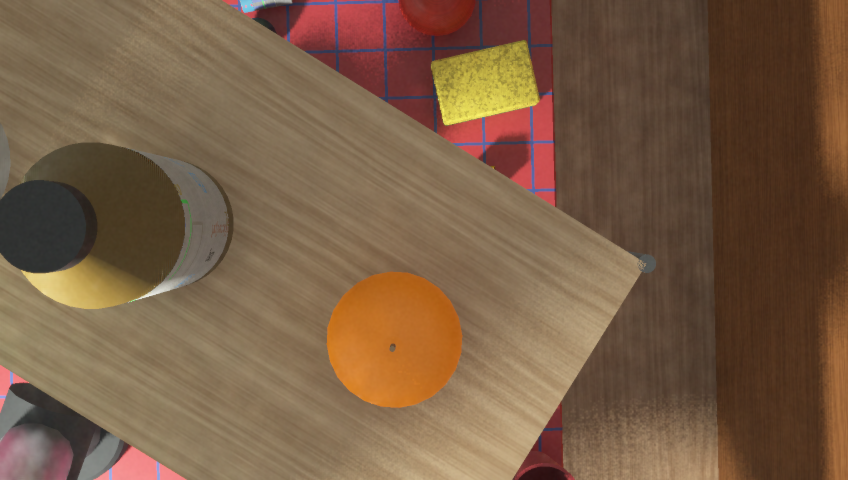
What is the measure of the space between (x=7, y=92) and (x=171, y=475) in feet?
2.256

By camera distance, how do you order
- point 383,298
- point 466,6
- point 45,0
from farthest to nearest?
point 466,6
point 45,0
point 383,298

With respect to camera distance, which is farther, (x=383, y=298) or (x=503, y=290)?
(x=503, y=290)

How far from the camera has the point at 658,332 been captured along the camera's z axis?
1950 mm

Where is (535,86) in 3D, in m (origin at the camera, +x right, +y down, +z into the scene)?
(0.109, -0.151, 1.118)

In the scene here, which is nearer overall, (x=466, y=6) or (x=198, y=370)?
(x=198, y=370)

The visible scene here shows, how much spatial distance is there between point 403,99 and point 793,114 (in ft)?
2.037

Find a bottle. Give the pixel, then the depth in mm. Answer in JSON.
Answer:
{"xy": [113, 224], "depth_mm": 391}

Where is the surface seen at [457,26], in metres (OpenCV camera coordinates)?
(0.033, -0.208, 1.107)

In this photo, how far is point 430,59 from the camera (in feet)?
3.781

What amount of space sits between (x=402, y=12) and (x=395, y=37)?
0.151 feet

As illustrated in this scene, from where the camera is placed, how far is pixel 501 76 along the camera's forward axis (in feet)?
3.666

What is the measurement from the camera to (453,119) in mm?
1118

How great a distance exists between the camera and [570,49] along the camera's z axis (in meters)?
1.940

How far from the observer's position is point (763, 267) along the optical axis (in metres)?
1.660

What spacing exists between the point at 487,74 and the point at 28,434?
0.537 metres

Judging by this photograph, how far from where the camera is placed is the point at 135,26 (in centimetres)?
55.0

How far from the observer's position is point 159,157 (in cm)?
47.1
